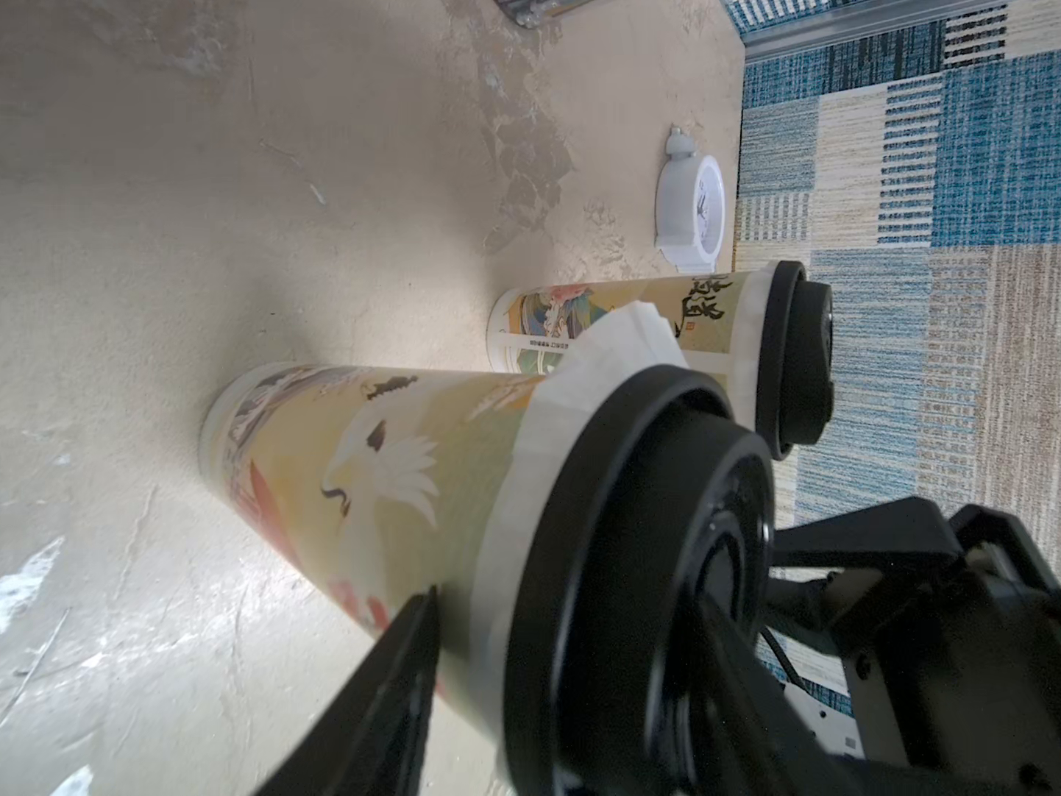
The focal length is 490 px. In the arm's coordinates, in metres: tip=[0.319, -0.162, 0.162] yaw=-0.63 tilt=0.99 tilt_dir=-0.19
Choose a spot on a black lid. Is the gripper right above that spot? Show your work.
Black lid: at (643, 561)
Spot straight below the gripper: (217, 454)
Gap right in the picture: about -0.005 m (measured parallel to the ground, though from here the point appears right of the landing spot)
Gap up in the picture: about 0.019 m (measured parallel to the ground, though from here the point appears below the landing spot)
Picture right, in the arm's axes = (cos(yaw), sin(yaw)) = (cos(-0.63), sin(-0.63)) = (0.808, -0.589)
Picture up, in the arm's axes = (-sin(yaw), cos(yaw)) = (0.589, 0.808)
Move = gap right * picture right + gap up * picture up = -0.005 * (0.808, -0.589) + 0.019 * (0.589, 0.808) = (0.007, 0.018) m
Target = tip + move = (0.319, -0.162) + (0.007, 0.018) = (0.326, -0.144) m
Length of the move = sqrt(0.007^2 + 0.018^2) = 0.019 m
Lined up (within 0.02 m)? 0.019 < 0.02, so yes
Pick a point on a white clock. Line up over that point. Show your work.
White clock: at (689, 207)
Spot straight below the gripper: (217, 454)
Gap right in the picture: about 0.395 m
Gap up in the picture: about 0.129 m
Picture right, in the arm's axes = (cos(yaw), sin(yaw)) = (cos(-0.63), sin(-0.63)) = (0.808, -0.589)
Picture up, in the arm's axes = (-sin(yaw), cos(yaw)) = (0.589, 0.808)
Move = gap right * picture right + gap up * picture up = 0.395 * (0.808, -0.589) + 0.129 * (0.589, 0.808) = (0.395, -0.128) m
Target = tip + move = (0.319, -0.162) + (0.395, -0.128) = (0.714, -0.290) m
Length of the move = sqrt(0.395^2 + (-0.128)^2) = 0.415 m
Lined up before moving (within 0.02 m)? 0.415 >= 0.02, so no
